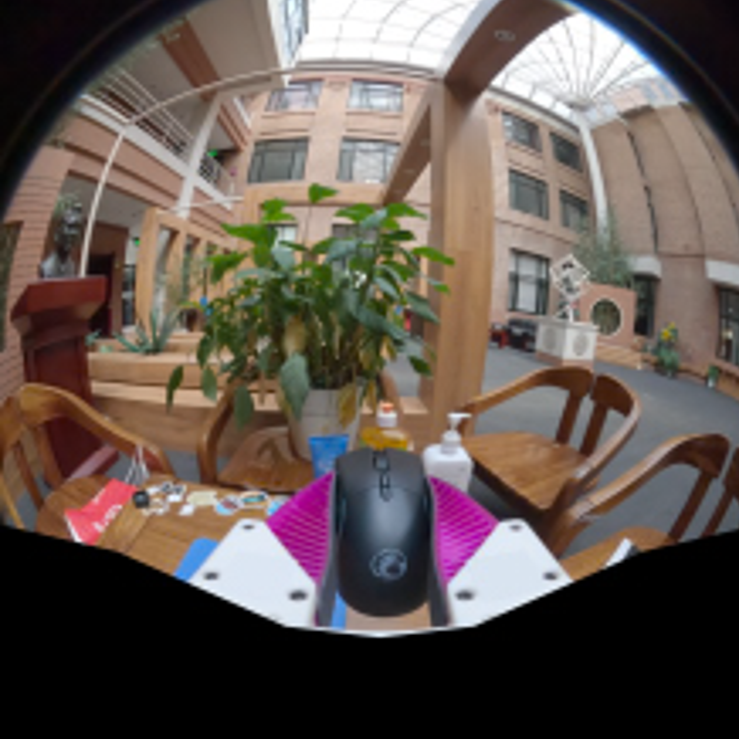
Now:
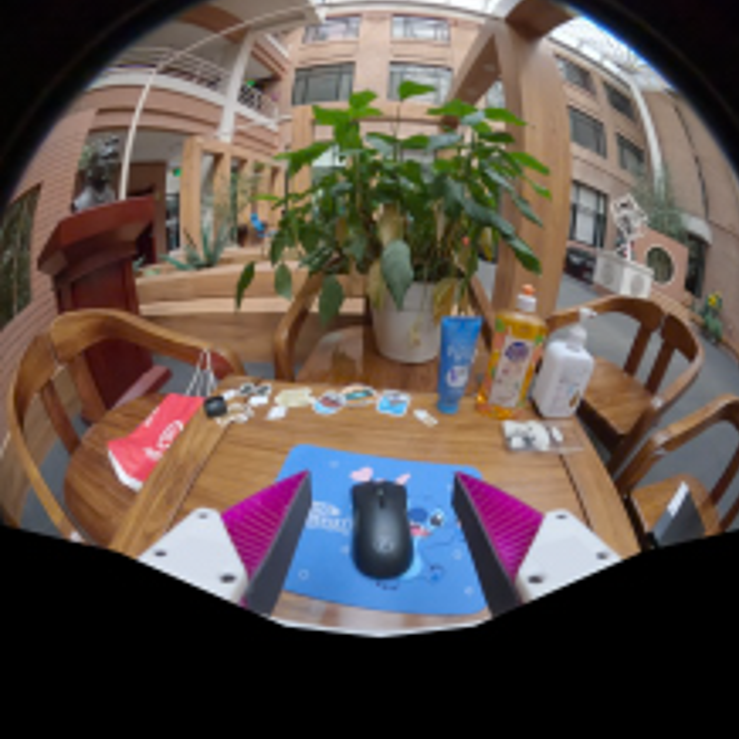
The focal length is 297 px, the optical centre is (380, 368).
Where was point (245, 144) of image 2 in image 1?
[200, 221]
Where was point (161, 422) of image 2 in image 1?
[105, 502]
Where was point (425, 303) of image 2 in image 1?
[330, 408]
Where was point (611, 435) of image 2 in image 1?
[534, 511]
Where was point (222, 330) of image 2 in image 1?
[163, 420]
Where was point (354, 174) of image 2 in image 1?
[264, 287]
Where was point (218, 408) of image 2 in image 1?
[143, 501]
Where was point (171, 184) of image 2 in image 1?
[130, 255]
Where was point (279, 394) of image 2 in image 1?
[191, 495]
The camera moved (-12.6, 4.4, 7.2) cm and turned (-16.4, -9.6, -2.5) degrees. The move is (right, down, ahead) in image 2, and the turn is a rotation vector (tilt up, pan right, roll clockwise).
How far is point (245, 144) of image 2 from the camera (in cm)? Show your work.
In image 1: (200, 221)
Lens distortion: too large to triangulate
Estimated depth ≈ 456.4 cm
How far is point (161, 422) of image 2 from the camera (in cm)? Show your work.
In image 1: (105, 502)
Lens distortion: too large to triangulate
Estimated depth ≈ 57.1 cm
